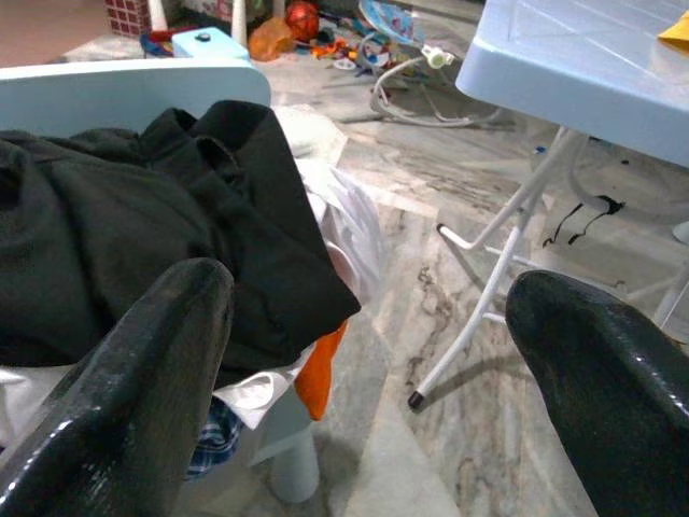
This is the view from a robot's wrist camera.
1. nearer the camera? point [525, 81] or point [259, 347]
Point [259, 347].
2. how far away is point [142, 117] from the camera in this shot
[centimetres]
~49.7 cm.
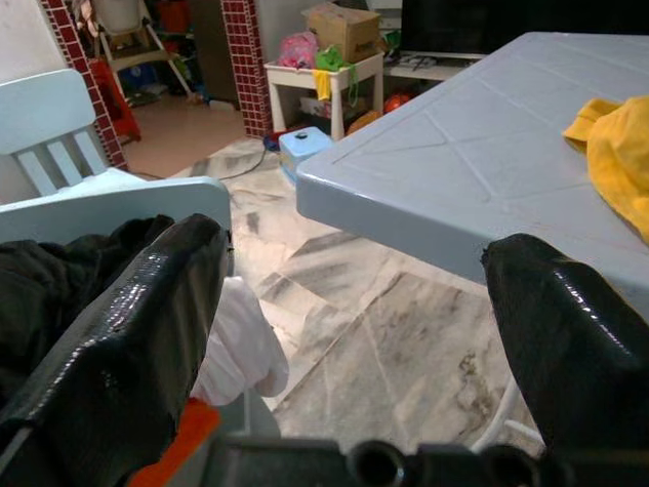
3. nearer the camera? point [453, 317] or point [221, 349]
Point [221, 349].
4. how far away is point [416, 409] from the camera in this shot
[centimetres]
~101.9 cm.
